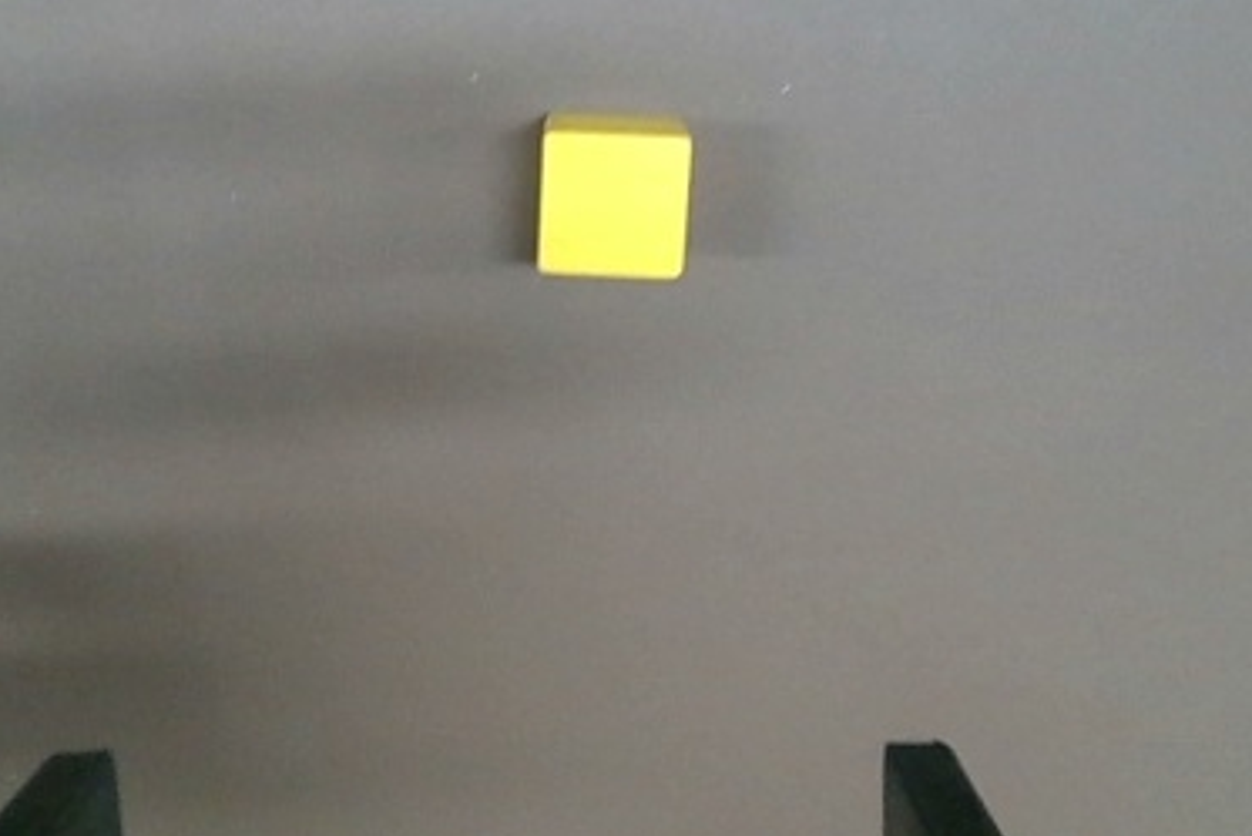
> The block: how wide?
The block: about 5.1 centimetres.
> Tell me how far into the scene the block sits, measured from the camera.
I'd say 45.2 centimetres.
